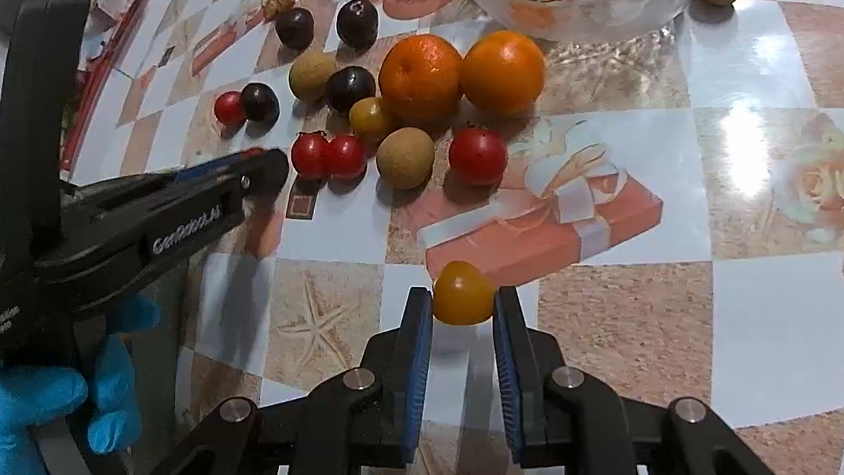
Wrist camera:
What's the distance to the tan rough-skinned round fruit at x=405, y=153 from the camera position? 16.2 cm
Not the length, the width: how wide is the tan rough-skinned round fruit at x=405, y=153? 2.4 cm
